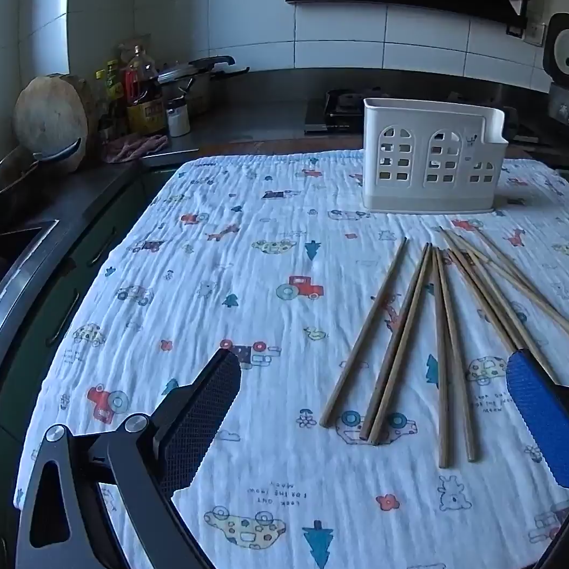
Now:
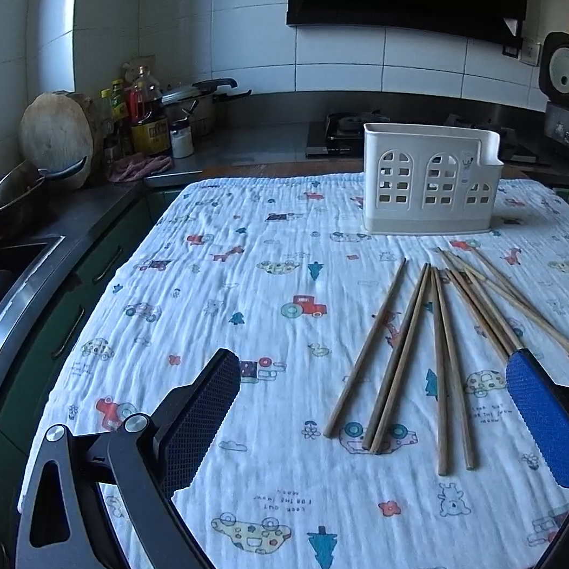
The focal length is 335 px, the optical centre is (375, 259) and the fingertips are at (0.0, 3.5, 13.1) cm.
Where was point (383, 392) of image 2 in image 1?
[381, 380]
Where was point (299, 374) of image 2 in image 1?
[294, 359]
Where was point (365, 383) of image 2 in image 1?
[363, 368]
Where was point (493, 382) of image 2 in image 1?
[496, 369]
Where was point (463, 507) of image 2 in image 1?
[463, 501]
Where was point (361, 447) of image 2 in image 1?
[358, 437]
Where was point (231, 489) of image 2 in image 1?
[224, 482]
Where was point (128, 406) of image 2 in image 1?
[119, 394]
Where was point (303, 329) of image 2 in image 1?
[298, 311]
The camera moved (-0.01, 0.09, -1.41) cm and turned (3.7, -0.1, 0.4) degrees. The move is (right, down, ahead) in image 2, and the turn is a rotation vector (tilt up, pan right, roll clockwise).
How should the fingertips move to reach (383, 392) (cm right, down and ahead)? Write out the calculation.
Match in image 1: (381, 380)
Lens distortion: too large to triangulate
Estimated depth ≈ 24.7 cm
Right of the camera ≈ 0.6 cm
Down from the camera ≈ 10.5 cm
From the fingertips = (right, down, depth) − fingertips = (0.6, 10.5, 24.7) − (0.0, 3.5, 13.1) = (0.6, 7.0, 11.6) cm
Between the fingers? no
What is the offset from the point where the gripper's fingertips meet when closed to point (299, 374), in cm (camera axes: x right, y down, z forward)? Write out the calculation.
Match in image 1: (294, 359)
Lens distortion: too large to triangulate
Estimated depth ≈ 26.1 cm
Right of the camera ≈ -6.3 cm
Down from the camera ≈ 9.6 cm
From the fingertips = (right, down, depth) − fingertips = (-6.3, 9.6, 26.1) − (0.0, 3.5, 13.1) = (-6.3, 6.1, 13.0) cm
Between the fingers? no
